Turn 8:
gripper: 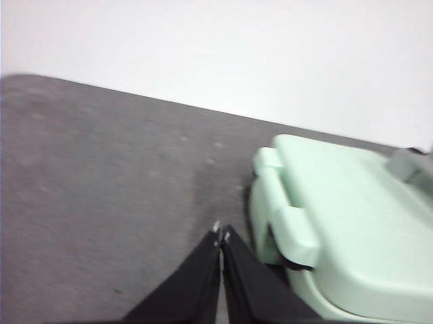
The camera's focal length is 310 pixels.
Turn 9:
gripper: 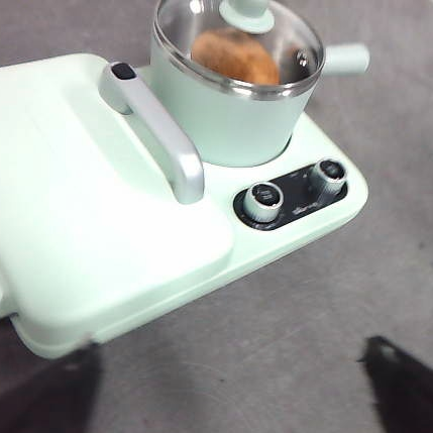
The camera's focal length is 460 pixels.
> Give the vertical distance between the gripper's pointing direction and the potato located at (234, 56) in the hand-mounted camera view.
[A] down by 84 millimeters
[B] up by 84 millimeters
[B] up by 84 millimeters
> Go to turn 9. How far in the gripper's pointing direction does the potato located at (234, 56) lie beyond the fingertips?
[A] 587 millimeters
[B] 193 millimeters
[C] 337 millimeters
[C] 337 millimeters
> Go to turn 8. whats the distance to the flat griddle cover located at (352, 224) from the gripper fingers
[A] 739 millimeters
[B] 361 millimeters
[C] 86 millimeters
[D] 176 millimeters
[D] 176 millimeters
